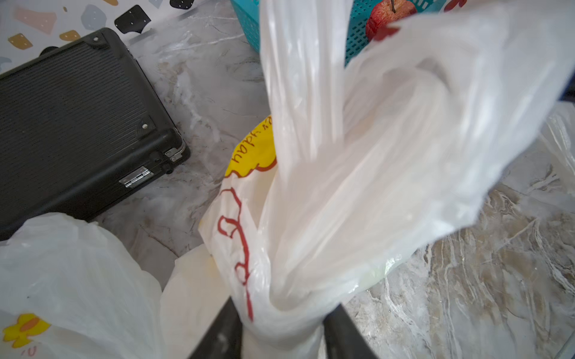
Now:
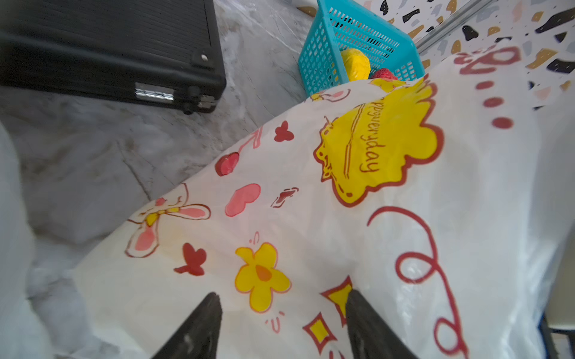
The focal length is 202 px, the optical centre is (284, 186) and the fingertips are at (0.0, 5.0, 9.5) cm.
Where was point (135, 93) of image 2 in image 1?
[126, 187]
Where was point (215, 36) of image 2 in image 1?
[150, 98]
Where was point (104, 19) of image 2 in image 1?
[75, 156]
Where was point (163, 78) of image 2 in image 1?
[129, 166]
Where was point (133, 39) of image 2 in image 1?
[100, 153]
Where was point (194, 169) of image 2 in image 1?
[198, 211]
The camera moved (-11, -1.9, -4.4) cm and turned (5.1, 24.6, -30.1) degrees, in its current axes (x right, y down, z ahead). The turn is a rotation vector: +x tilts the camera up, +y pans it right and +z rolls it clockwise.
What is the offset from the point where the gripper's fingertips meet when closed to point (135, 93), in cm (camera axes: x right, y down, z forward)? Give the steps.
In image 1: (126, 187)
Lens distortion: small
Without the rotation = (126, 187) rotated by (-5.1, -24.6, 30.1) degrees = (-55, 49)
Disparity in x = -55 - 135 = -190 px
Pixels from centre = -55 - 284 = -339 px
Depth = (focal length * move right - pixels from centre * move ahead) / disparity = (202 * (-11) - (-339) * (-4.4)) / (-190) = (-2222 - 1491.6) / (-190) = -3713.6 / (-190) = 19.5 cm
Right of the camera: about -14.4 cm
Down from the camera: about -8.5 cm
From the fingertips = (right, down, depth) - fingertips = (-14.4, -8.5, 19.5) - (0.0, 5.0, 9.5) = (-14.4, -13.5, 10.0) cm
If I closed now, would that point be between the fingertips? no
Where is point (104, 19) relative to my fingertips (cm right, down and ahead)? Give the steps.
In image 1: (75, 156)
Lens distortion: small
Without the rotation = (75, 156) rotated by (-5.1, -24.6, 30.1) degrees = (-141, -63)
Disparity in x = -141 - 104 = -245 px
Pixels from centre = -141 - 284 = -425 px
Depth = (focal length * move right - pixels from centre * move ahead) / disparity = (202 * (-11) - (-425) * (-4.4)) / (-245) = (-2222 - 1870) / (-245) = -4092 / (-245) = 16.7 cm
Right of the camera: about -14.9 cm
Down from the camera: about -13.0 cm
From the fingertips = (right, down, depth) - fingertips = (-14.9, -13.0, 16.7) - (0.0, 5.0, 9.5) = (-14.9, -18.0, 7.2) cm
If I closed now, would that point be between the fingertips? no
